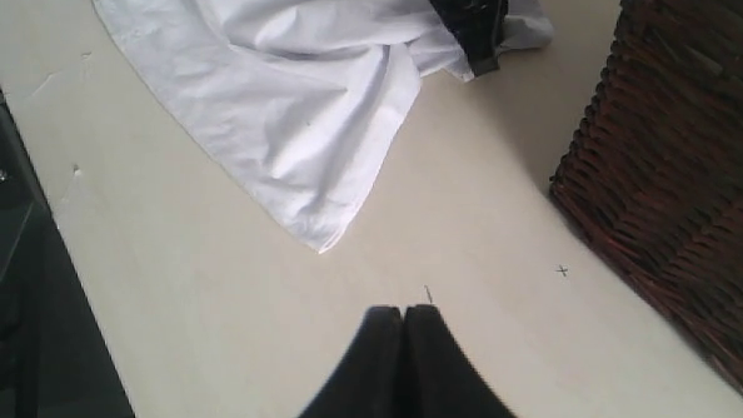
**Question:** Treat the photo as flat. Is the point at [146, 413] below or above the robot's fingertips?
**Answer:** below

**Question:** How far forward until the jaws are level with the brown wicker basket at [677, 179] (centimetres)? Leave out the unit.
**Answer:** 23.5

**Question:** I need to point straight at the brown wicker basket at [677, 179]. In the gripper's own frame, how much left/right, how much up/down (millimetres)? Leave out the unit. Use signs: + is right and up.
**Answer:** [+163, -52]

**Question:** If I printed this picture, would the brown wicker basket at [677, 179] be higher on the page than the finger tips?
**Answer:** yes

